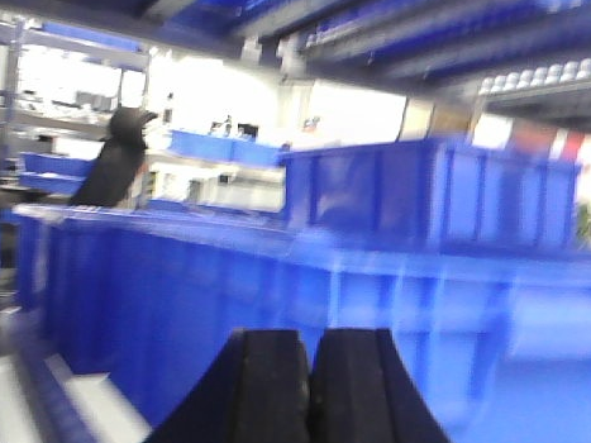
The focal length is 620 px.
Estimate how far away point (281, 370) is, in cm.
9.5
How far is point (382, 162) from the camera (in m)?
0.996
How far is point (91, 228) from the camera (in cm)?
64.4
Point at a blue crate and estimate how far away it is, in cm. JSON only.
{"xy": [433, 193], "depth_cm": 90.5}
